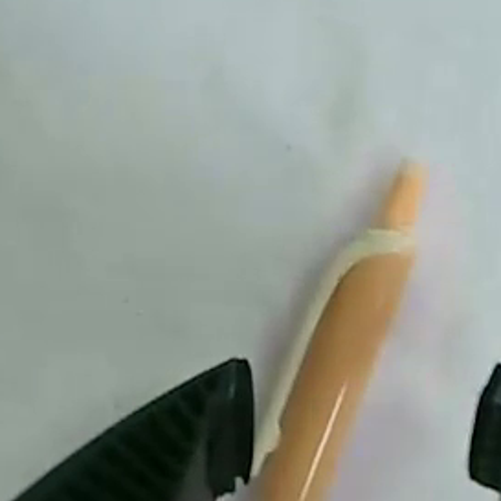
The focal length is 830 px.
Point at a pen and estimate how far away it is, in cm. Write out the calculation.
Pixel: (312, 406)
Opposite edges: (266, 415), (344, 443)
Apparent span = √((344 − 266)² + (443 − 415)²) = 83 px
Physical span ≈ 1.7 cm
Distance = focal length × physical span / apparent span = 830 × 1.7 / 83 = 17.0 cm
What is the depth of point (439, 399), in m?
0.185
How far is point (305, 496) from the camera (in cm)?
17.0
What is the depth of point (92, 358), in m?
0.181
